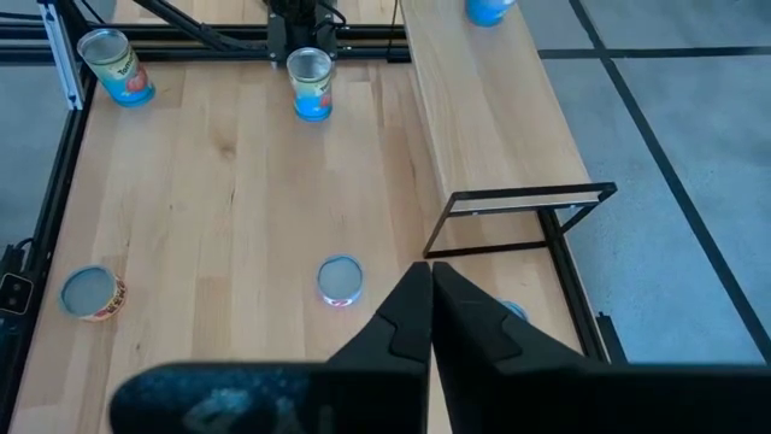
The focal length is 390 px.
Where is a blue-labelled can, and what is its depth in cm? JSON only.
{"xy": [109, 54], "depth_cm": 57.3}
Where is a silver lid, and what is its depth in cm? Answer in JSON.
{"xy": [309, 62], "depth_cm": 60.5}
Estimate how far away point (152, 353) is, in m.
0.49
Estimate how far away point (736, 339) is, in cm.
146.2
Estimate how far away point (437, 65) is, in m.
0.56
